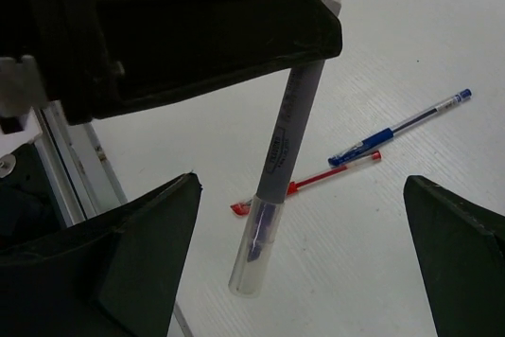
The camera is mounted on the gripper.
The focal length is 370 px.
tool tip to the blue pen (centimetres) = 21.2
